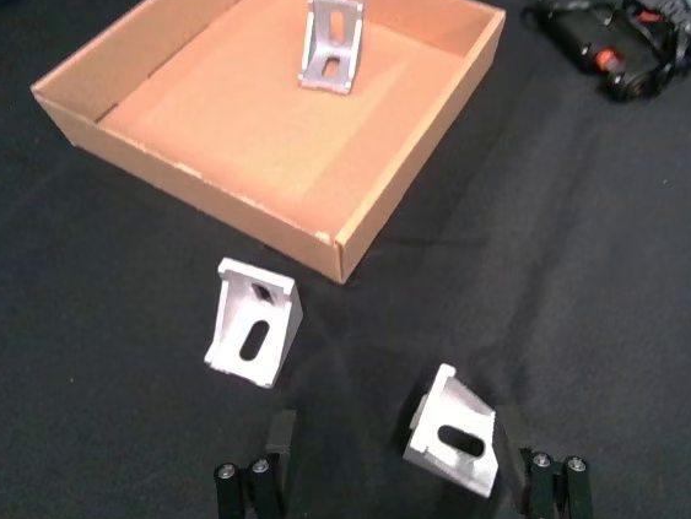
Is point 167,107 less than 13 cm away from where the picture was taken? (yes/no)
No
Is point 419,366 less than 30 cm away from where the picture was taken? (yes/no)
Yes
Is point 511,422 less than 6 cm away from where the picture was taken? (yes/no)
No
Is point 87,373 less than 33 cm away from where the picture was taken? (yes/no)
Yes
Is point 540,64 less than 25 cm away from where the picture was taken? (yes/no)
No
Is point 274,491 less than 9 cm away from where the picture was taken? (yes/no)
No
